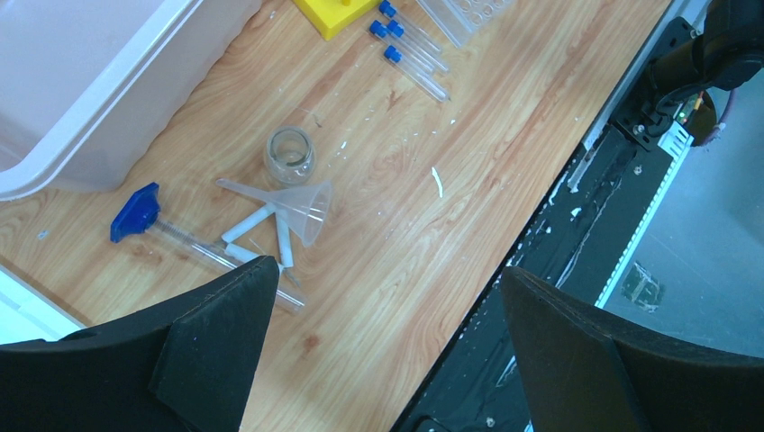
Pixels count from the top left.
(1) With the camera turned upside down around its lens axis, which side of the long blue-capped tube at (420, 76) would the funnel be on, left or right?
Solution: Right
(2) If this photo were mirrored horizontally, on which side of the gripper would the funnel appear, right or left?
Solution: Right
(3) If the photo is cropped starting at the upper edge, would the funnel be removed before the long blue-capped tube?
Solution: No
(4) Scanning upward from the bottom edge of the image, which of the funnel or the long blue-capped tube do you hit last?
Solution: The long blue-capped tube
